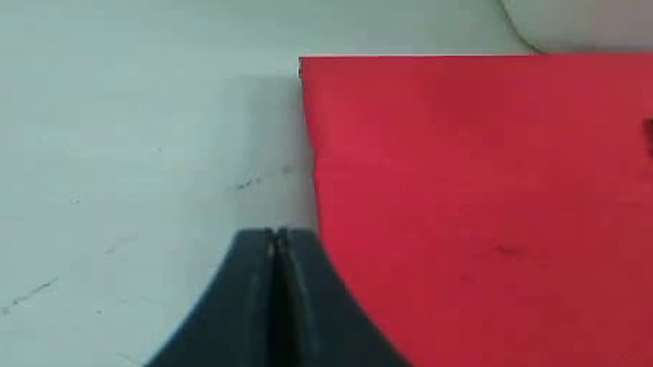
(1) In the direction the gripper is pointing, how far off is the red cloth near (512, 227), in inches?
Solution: 7.9 inches along the approach axis.
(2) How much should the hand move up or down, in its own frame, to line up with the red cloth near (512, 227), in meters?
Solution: Shift 0.112 meters down.
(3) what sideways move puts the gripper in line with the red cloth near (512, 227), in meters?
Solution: 0.116 meters to the right, approximately.
